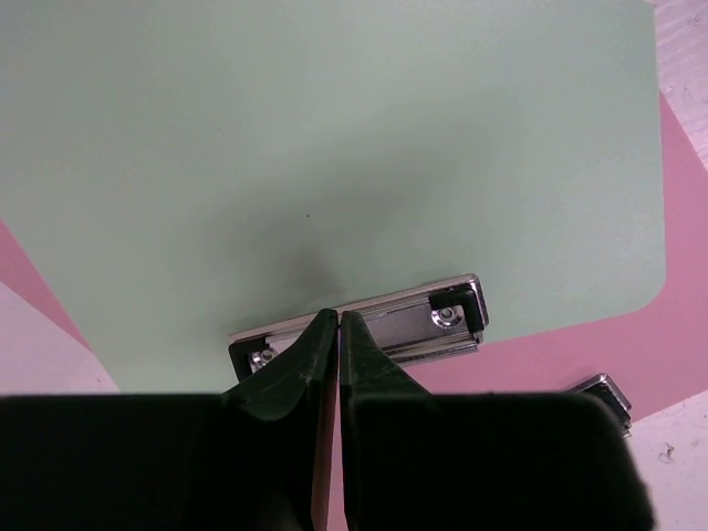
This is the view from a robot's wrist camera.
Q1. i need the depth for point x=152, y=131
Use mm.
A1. Approx. 136 mm

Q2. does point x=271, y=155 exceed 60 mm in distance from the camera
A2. Yep

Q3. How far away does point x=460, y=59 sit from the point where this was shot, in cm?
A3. Approx. 12.0 cm

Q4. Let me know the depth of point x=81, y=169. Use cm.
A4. Approx. 14.4 cm

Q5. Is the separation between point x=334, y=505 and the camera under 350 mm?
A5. Yep

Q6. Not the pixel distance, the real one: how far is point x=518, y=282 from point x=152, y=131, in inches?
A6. Approx. 5.1 in

